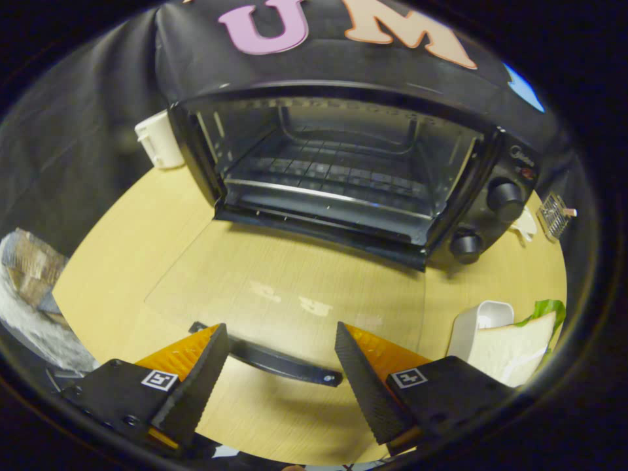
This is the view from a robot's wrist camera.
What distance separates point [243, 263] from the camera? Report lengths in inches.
9.7 inches
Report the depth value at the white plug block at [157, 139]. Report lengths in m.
0.336 metres
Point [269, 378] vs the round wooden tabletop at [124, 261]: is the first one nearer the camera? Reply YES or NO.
YES
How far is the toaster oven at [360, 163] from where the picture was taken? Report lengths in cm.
31.9 centimetres
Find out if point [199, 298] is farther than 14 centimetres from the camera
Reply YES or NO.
YES
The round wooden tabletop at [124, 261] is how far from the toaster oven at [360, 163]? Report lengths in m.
0.434 metres
